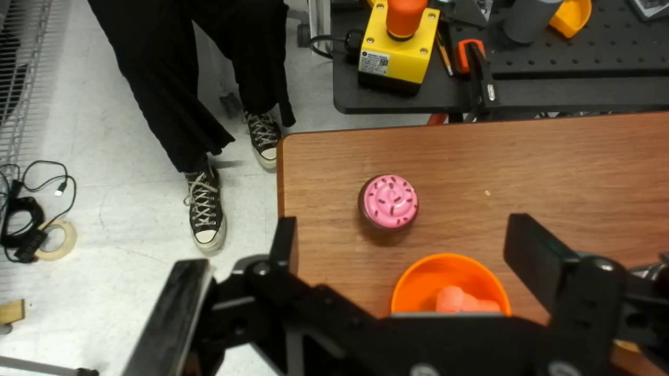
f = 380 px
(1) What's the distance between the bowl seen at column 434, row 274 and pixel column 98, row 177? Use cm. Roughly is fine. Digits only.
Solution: 115
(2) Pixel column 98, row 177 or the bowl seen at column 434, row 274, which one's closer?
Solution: bowl seen at column 434, row 274
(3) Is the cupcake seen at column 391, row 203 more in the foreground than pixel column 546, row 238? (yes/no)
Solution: No.
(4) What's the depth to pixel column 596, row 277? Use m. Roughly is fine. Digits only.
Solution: 0.11
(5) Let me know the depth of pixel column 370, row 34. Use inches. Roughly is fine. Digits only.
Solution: 16
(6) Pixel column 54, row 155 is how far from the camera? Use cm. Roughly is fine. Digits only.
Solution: 117
